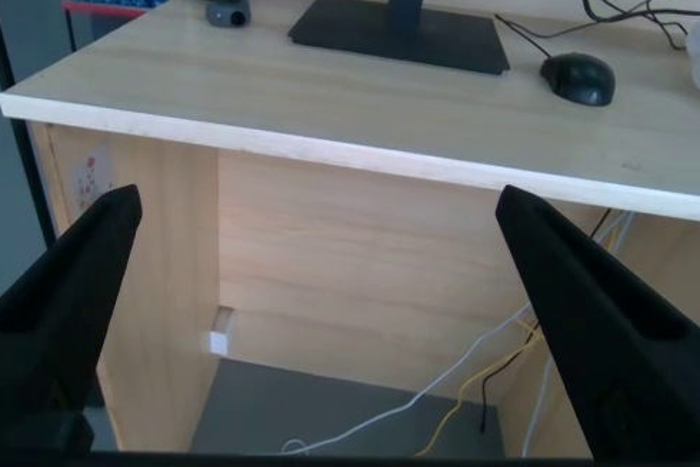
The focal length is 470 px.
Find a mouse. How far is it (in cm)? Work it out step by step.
Position in the image: (579, 74)
Opposite edges: (543, 66), (613, 89)
Size in the image = sqrt((613 - 543)**2 + (89 - 66)**2) = 74 px
True size ~ 6.6 cm
Depth = focal length * true size / size in the image = 470 * 6.6 / 74 = 41.9 cm
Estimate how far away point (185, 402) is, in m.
0.947
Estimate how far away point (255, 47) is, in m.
0.455
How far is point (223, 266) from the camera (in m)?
1.026
